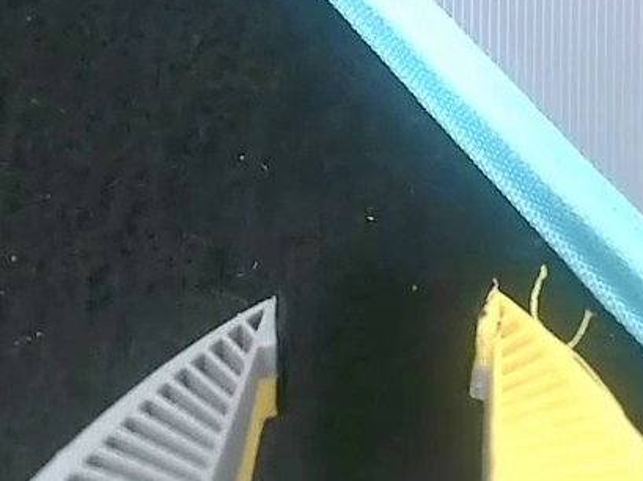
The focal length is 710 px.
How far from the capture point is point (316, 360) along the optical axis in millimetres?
161

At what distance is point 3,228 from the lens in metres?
0.163

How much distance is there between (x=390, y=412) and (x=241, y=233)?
0.172ft

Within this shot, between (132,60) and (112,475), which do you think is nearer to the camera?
(112,475)

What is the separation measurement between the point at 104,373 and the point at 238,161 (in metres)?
0.055

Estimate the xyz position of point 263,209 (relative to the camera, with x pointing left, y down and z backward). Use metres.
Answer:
(0.013, -0.007, -0.166)

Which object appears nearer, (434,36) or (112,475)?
(112,475)

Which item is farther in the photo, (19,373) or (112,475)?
(19,373)

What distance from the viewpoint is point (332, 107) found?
0.170m

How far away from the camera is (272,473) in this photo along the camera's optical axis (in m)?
0.157

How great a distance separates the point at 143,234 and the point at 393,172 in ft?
0.194

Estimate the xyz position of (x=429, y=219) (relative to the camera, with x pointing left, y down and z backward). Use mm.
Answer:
(-26, -5, -167)

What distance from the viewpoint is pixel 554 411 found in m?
0.101

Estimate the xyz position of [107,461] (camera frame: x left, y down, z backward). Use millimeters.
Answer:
(27, 28, -92)

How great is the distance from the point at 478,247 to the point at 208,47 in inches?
3.14

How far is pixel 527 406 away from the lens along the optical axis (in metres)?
0.103

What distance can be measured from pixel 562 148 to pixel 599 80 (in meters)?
0.039

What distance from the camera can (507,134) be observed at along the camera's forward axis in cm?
14.6

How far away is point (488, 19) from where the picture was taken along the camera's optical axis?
175 mm

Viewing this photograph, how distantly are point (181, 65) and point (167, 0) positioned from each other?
0.017m

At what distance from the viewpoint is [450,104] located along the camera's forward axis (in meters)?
0.156
